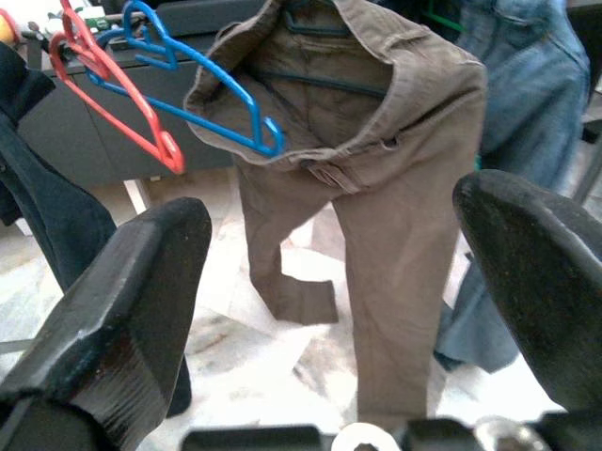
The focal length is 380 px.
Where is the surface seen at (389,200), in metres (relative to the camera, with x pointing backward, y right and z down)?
(-0.422, 0.099, -0.023)

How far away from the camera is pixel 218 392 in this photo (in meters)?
0.83

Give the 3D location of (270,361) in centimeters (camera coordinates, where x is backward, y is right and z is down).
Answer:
(-87.9, -7.3, 32.8)

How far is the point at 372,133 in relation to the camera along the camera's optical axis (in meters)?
0.30

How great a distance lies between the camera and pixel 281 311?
948 mm

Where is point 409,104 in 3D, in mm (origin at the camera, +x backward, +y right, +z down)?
(-284, 82, -88)

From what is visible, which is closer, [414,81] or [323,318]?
[414,81]

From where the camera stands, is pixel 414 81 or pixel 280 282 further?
pixel 280 282

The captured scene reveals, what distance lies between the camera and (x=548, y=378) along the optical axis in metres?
0.07

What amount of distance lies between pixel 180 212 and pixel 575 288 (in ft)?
0.25

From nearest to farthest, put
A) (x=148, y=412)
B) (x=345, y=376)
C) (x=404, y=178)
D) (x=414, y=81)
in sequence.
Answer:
(x=148, y=412), (x=414, y=81), (x=404, y=178), (x=345, y=376)

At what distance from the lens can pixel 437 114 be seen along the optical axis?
0.30 metres

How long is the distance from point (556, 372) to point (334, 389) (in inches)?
32.38

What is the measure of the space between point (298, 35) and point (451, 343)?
1.918 ft

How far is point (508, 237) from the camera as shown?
0.260ft

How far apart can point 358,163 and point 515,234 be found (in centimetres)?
28.1

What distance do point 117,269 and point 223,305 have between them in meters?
0.99

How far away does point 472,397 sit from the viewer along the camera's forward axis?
787mm

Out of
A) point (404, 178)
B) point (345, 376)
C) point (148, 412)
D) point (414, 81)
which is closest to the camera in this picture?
point (148, 412)

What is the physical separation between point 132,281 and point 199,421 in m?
0.86

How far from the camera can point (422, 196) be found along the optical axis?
39.4cm

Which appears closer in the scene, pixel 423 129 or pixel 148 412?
pixel 148 412

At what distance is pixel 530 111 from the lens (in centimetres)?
36.8
